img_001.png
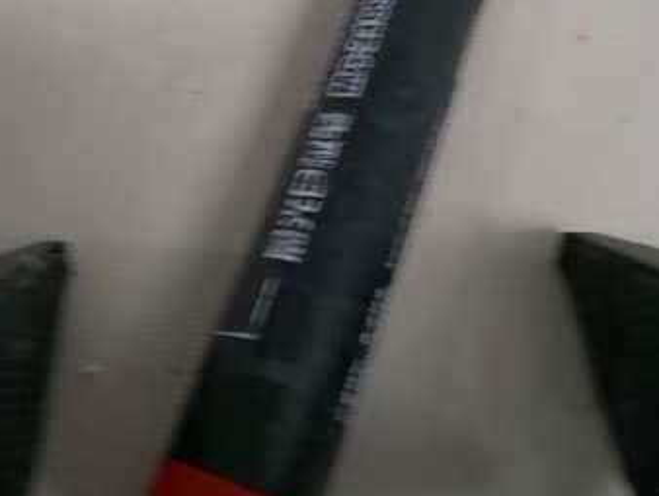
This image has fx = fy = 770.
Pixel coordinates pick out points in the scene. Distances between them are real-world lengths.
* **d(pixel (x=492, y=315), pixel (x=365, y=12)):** 4 centimeters
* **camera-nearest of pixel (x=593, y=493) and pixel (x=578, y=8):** pixel (x=593, y=493)
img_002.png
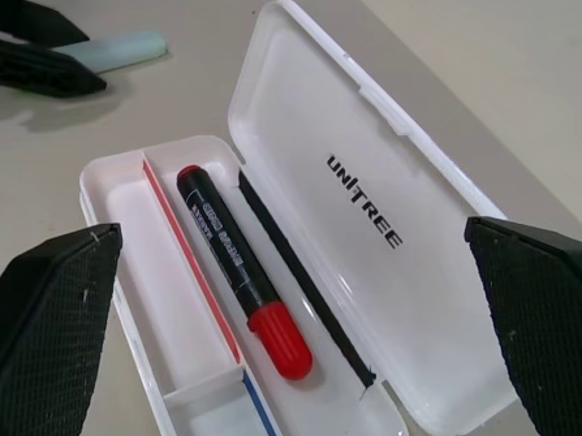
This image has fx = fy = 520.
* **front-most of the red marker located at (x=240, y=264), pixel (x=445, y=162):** pixel (x=445, y=162)
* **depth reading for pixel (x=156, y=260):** 26 centimeters
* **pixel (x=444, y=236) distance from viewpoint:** 19 centimeters
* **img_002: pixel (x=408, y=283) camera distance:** 21 centimeters
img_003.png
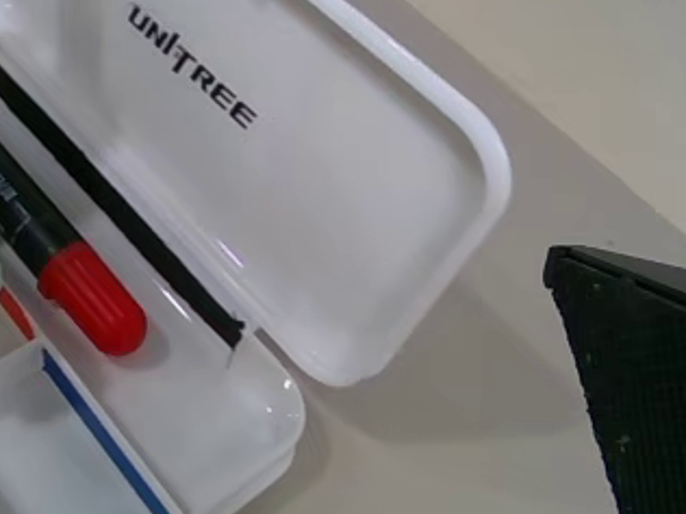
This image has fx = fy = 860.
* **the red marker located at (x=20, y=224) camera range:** 23 centimeters
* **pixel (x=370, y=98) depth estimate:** 20 centimeters
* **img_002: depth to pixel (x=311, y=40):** 23 centimeters
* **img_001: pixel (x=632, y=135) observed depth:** 11 centimeters
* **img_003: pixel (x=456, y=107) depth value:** 18 centimeters
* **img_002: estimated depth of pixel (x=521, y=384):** 9 centimeters
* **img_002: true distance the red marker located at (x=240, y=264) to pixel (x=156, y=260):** 5 centimeters
